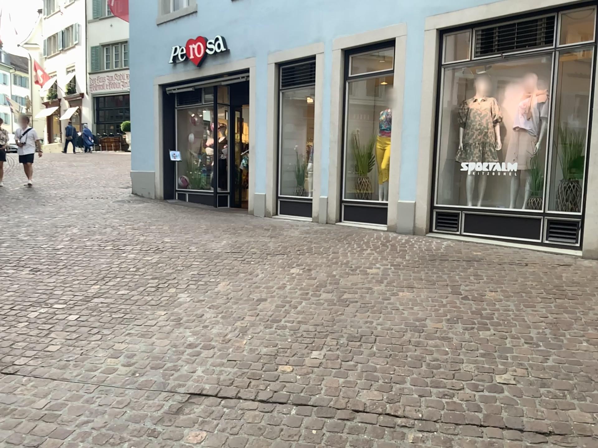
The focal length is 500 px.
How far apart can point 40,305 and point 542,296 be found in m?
4.25

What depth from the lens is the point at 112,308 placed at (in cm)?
417

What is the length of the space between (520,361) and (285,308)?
1785 mm

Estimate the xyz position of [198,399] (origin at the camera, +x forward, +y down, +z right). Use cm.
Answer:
(275, 96, -53)

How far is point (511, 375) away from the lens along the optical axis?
9.47 feet

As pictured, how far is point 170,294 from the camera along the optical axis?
4465 mm

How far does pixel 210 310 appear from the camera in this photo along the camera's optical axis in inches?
159

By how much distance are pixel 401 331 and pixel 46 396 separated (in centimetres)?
229

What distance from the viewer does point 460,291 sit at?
430cm

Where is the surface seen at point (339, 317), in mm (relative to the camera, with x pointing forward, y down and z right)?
(3830, 715, 343)

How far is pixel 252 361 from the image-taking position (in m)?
3.16

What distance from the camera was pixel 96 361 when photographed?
3.24 metres

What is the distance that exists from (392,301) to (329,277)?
84cm

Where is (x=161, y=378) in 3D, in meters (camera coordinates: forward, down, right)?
(3.00, 0.92, -0.80)

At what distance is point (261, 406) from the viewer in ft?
8.71

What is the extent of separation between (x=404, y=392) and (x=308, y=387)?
53 cm

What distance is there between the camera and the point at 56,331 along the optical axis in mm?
3758

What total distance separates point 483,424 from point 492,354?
78 centimetres
